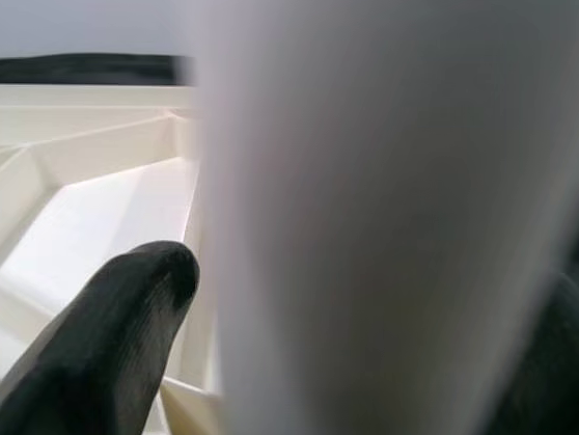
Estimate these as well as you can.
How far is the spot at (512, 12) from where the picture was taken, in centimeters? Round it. about 7 cm
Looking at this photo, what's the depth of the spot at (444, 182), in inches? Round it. about 3 in
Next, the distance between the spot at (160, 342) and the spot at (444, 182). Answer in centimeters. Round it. about 6 cm
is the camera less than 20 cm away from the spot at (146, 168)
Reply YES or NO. NO
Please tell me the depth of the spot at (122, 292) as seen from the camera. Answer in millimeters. about 68 mm
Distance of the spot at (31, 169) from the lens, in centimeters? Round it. about 27 cm
